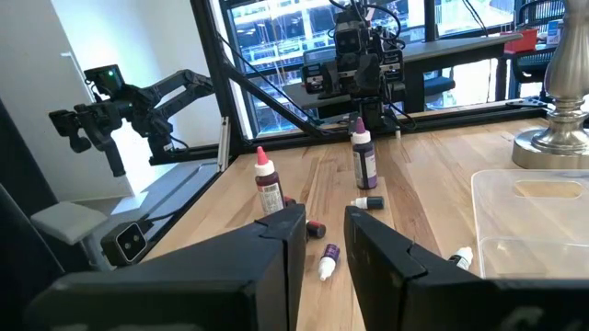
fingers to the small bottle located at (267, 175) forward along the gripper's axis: 0.295 m
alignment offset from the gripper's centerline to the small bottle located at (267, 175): left: 0.059 m, down: 0.103 m
